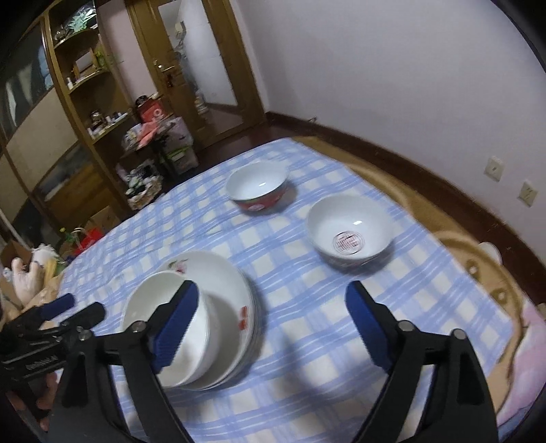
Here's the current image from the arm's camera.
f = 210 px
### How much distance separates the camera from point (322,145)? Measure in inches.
20.7

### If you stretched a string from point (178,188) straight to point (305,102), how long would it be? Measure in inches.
54.3

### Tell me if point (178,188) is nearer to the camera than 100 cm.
Yes.

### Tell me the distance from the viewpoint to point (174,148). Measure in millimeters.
1419

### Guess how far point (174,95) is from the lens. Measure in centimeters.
147.7

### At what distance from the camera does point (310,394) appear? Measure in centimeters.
16.0

